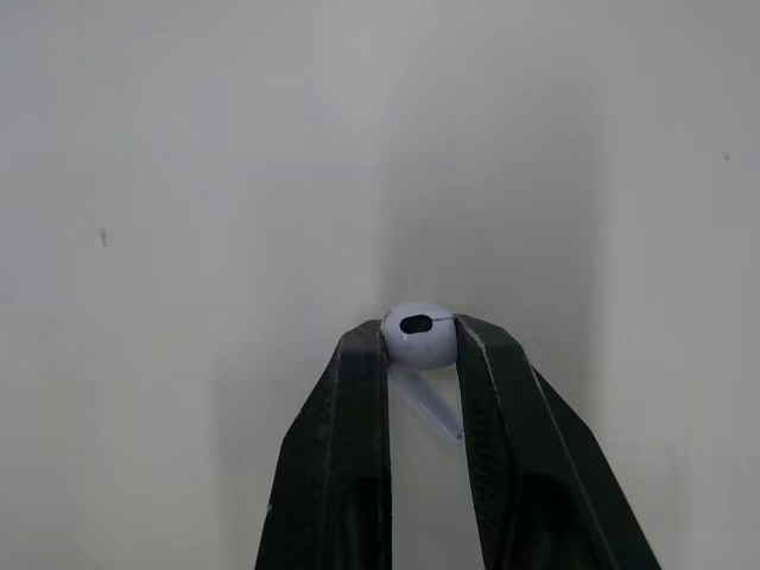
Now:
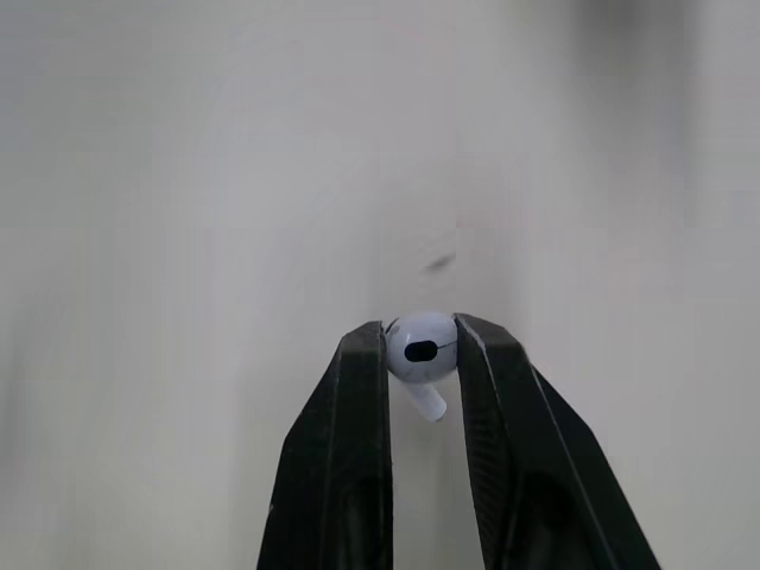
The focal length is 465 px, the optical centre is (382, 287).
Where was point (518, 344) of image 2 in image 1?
on the gripper
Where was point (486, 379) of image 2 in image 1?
on the gripper
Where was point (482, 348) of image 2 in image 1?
on the gripper
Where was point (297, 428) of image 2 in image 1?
on the gripper
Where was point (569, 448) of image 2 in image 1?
on the gripper
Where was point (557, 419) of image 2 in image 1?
on the gripper
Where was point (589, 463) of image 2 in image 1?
on the gripper
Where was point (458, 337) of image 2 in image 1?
on the gripper
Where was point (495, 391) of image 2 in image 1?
on the gripper
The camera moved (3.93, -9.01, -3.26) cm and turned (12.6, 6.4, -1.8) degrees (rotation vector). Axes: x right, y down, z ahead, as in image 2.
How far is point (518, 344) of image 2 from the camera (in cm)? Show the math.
Same point in image 1: it moves with the camera, so can't triangulate
Estimated depth ≈ 8.1 cm
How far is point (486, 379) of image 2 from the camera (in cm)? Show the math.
Same point in image 1: it moves with the camera, so can't triangulate
Estimated depth ≈ 7.3 cm
